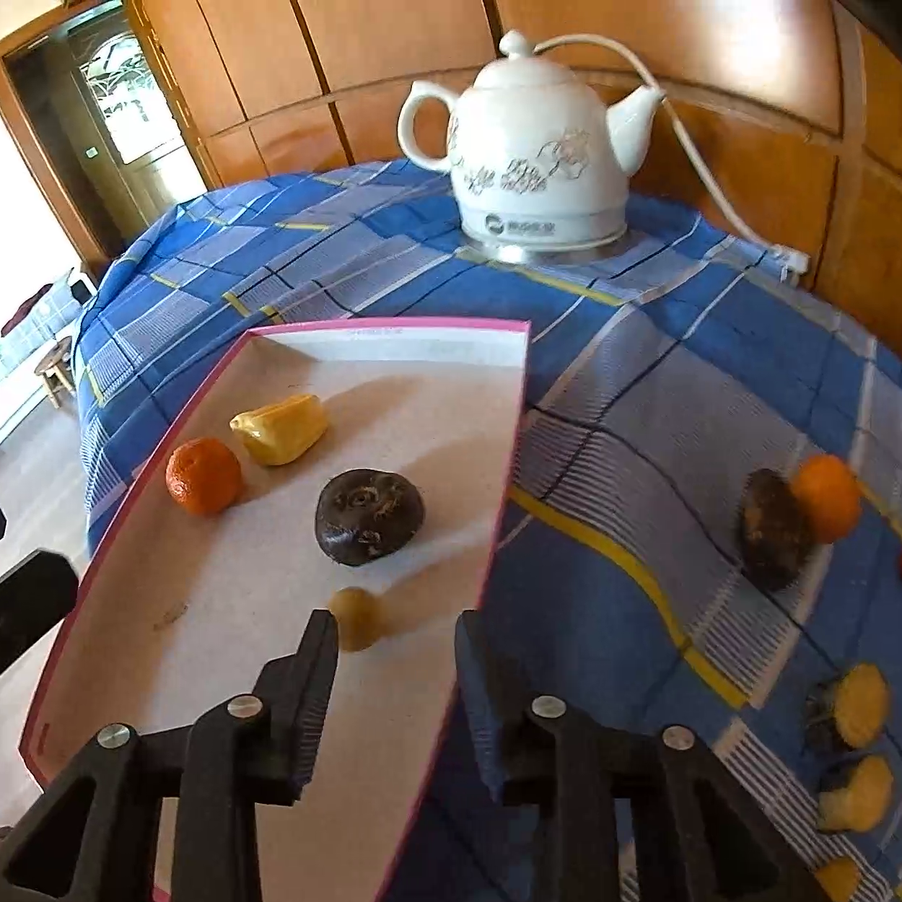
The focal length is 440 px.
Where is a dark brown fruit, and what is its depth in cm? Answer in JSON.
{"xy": [370, 512], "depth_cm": 16.9}
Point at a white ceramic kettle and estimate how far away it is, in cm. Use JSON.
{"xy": [539, 161], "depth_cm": 22.7}
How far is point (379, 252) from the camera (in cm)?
34.9
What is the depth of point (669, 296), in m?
0.240
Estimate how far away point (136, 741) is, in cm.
6.3
